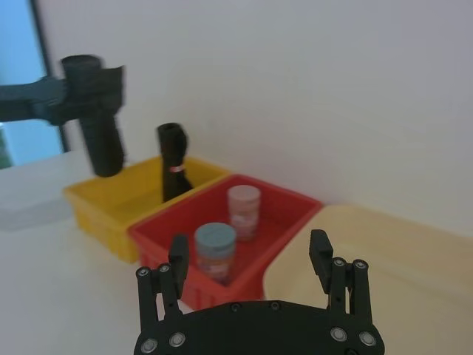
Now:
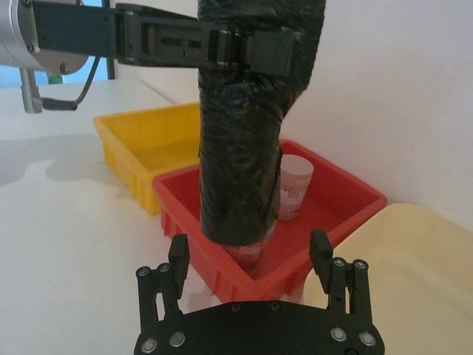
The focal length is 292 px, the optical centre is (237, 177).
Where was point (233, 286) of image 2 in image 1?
[212, 297]
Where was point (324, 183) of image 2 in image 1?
[272, 202]
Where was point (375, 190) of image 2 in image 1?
[311, 199]
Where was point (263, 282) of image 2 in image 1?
[232, 286]
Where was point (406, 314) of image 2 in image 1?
hidden
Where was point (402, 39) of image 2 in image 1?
[298, 84]
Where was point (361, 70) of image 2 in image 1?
[277, 109]
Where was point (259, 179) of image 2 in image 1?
moved
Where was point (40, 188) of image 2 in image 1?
[21, 263]
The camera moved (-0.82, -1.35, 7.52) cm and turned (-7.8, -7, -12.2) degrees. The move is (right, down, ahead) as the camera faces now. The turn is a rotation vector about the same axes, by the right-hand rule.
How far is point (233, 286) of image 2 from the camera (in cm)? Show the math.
In image 1: (212, 297)
Lens distortion: small
Corrected for the turn = (212, 297) rotated by (7.8, 7, 12.2) degrees = (228, 248)
Parallax in y = 248 − 286 = -38 px
Pixels from centre = 248 − 177 = 71 px
Depth = (focal length × move down − pixels from centre × move ahead) / parallax = (292 × (-1.35) − 71 × 7.52) / (-38) = (-394.2 − 533.92) / (-38) = -928.12 / (-38) = 24.4 cm
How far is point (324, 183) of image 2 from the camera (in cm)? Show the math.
In image 1: (272, 202)
Lens distortion: small
Corrected for the turn = (272, 202) rotated by (7.8, 7, 12.2) degrees = (306, 173)
Parallax in x = 306 − 324 = -18 px
Pixels from centre = 306 − 237 = 69 px
Depth = (focal length × move right − pixels from centre × move ahead) / parallax = (292 × (-0.82) − 69 × 7.52) / (-18) = (-239.44 − 518.88) / (-18) = -758.32 / (-18) = 42.1 cm
